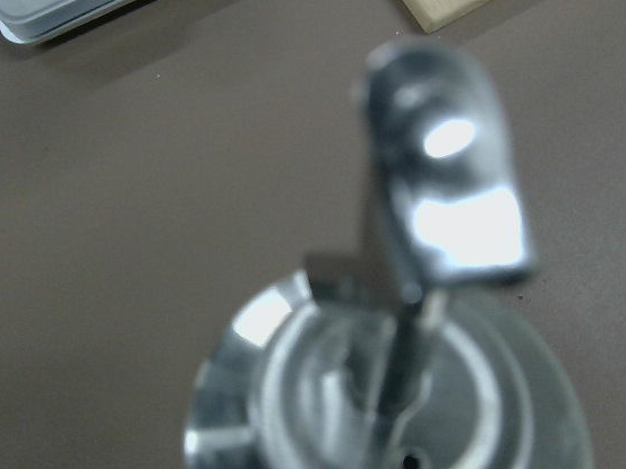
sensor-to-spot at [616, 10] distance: 39 cm.
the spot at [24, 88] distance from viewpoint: 39 cm.
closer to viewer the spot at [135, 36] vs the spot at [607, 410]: The spot at [607, 410].
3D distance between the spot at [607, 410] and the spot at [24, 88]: 46 cm.
